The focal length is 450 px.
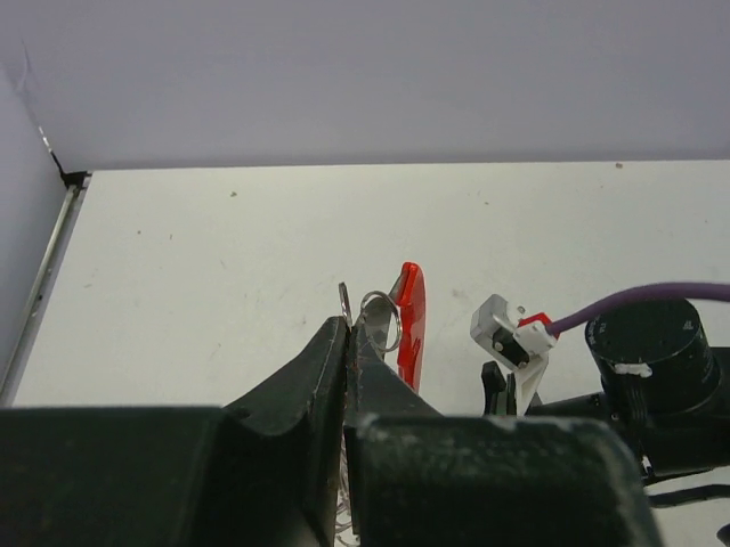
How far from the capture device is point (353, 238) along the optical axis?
60.1 centimetres

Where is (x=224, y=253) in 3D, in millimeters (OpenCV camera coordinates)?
(-176, -32, 568)

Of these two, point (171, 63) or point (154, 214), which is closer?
point (171, 63)

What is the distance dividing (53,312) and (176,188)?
0.23 meters

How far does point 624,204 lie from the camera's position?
0.70 meters

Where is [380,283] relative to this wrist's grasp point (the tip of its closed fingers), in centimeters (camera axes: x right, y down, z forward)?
(2.7, -1.1, 41.0)

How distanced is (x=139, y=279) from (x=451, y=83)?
0.48 meters

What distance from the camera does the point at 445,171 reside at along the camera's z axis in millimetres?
706

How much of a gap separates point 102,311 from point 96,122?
26.3 centimetres

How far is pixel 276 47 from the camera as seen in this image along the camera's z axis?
54.4 cm

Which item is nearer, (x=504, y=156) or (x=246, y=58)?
(x=246, y=58)

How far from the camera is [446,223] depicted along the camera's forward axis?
0.64 m

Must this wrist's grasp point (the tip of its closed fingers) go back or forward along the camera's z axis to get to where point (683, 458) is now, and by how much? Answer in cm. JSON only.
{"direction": "forward", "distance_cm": 10.3}

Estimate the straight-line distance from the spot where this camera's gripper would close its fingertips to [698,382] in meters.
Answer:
0.21

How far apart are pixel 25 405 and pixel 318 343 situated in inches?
18.25

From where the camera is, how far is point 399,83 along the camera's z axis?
0.61 metres

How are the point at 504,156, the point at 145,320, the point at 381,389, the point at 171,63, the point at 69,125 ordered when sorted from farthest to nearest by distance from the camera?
the point at 504,156 → the point at 69,125 → the point at 171,63 → the point at 145,320 → the point at 381,389

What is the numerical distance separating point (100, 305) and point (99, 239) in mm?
106

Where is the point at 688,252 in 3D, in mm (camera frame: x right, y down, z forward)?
(471, -38, 641)

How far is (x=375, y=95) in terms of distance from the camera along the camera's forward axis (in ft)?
2.02

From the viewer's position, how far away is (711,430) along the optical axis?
0.25 m

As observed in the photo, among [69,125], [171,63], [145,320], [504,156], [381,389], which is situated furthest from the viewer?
[504,156]

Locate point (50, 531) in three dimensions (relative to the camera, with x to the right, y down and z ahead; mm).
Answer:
(-20, 16, 29)

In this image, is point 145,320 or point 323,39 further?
point 323,39

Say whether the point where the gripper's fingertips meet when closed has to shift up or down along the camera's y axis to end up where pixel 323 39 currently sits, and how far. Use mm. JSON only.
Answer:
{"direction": "up", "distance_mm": 310}

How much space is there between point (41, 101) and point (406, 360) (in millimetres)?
592

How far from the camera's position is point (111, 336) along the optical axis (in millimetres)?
485
